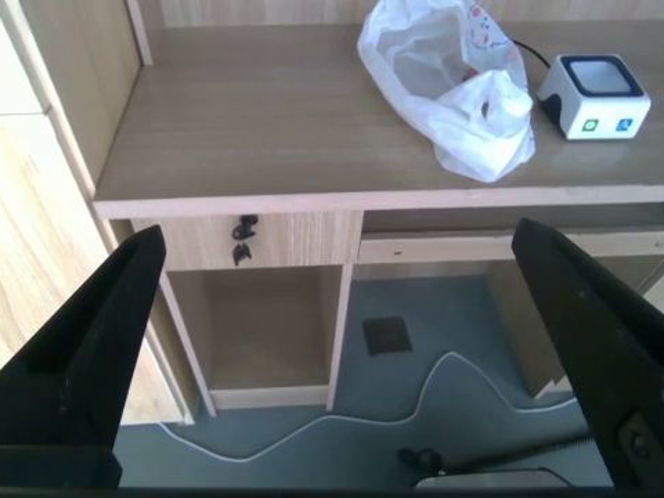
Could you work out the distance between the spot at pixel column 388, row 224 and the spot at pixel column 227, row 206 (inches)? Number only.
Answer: 9.0
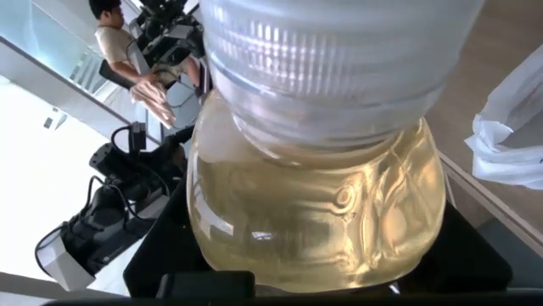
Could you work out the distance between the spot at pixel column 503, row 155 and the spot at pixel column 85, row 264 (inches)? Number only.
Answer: 34.5
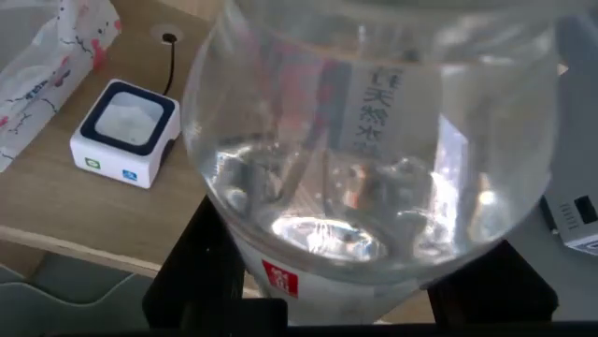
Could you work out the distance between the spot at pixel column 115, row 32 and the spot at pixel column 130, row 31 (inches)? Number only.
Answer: 2.5
